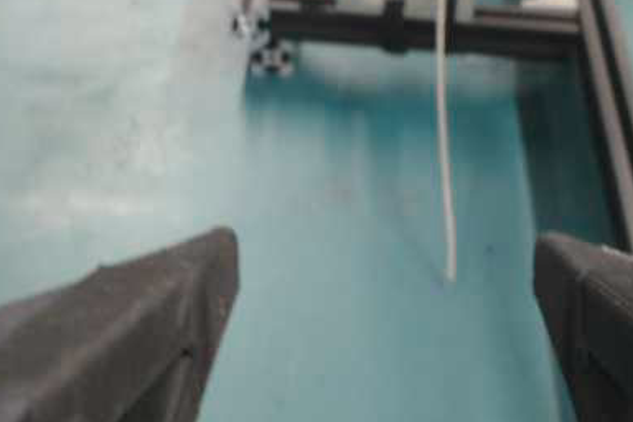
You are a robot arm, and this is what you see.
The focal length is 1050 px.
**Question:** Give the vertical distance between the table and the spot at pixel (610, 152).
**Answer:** 0.033 meters

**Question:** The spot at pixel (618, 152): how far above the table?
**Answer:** 0.033 meters

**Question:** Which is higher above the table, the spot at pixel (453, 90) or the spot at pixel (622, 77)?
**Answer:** The spot at pixel (622, 77)

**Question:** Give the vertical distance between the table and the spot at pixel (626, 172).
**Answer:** 0.034 meters

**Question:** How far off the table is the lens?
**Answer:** 0.313 meters

